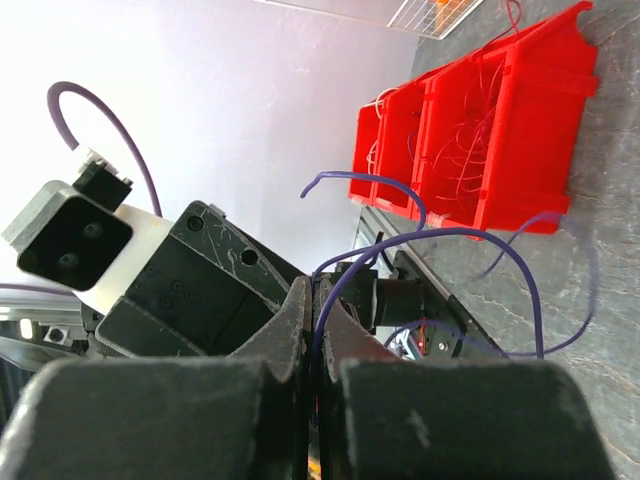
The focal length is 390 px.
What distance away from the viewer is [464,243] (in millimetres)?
442

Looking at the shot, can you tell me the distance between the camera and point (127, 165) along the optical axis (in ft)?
2.197

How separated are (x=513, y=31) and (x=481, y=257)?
22.9 centimetres

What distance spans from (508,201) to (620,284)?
9.1 cm

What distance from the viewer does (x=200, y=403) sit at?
0.032 metres

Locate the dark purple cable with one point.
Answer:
[455, 231]

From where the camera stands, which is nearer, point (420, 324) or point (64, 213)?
point (64, 213)

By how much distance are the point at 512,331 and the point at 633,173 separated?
16.5 cm

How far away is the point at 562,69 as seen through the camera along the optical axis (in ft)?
0.928

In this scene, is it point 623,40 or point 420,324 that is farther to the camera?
point 420,324

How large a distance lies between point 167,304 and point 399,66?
0.636 meters

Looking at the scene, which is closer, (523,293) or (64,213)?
(64,213)

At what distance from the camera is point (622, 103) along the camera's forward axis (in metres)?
0.271

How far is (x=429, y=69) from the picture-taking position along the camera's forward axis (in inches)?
21.94

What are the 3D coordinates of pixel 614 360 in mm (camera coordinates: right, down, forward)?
(201, 81, 262)

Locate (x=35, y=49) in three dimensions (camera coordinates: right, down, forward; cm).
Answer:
(-42.8, -28.9, 58.5)

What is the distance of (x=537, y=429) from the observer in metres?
0.030

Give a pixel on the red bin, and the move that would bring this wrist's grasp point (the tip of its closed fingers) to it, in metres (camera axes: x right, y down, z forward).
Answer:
(520,130), offset (0.151, -0.099, 0.136)

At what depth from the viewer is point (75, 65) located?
0.601 metres
